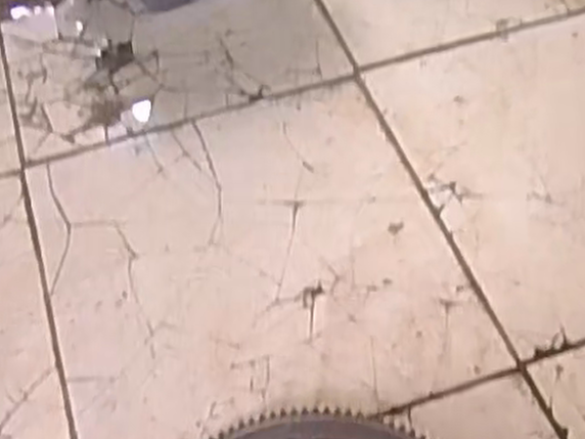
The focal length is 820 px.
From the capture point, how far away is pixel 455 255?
32.51 inches

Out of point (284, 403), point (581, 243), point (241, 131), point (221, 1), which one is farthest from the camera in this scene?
point (221, 1)

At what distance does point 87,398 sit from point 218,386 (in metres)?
0.12

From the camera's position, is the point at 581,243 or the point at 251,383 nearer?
the point at 251,383

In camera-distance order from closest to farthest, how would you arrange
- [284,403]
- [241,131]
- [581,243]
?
[284,403]
[581,243]
[241,131]

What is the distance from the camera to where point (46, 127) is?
3.106 ft

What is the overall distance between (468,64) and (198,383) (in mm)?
502

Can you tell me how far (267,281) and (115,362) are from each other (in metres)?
0.17

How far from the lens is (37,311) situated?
0.81m

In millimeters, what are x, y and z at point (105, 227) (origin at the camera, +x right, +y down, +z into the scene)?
(-200, 9, 866)

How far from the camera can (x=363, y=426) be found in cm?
67.0

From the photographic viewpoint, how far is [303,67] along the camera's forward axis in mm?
979

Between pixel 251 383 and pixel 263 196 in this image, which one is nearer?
pixel 251 383

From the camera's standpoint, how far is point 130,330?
0.79m

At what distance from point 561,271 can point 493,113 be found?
0.21 metres

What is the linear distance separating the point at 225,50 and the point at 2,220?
13.20 inches

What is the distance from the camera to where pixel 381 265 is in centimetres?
82.1

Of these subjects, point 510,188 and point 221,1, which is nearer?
point 510,188

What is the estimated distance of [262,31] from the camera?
101.4 centimetres

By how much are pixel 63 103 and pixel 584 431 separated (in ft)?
2.18

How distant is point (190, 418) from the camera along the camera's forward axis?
0.73 m

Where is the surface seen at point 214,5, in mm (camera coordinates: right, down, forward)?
(-101, -272, 1039)

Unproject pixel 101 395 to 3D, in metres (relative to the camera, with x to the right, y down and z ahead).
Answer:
(-0.177, 0.163, 0.752)
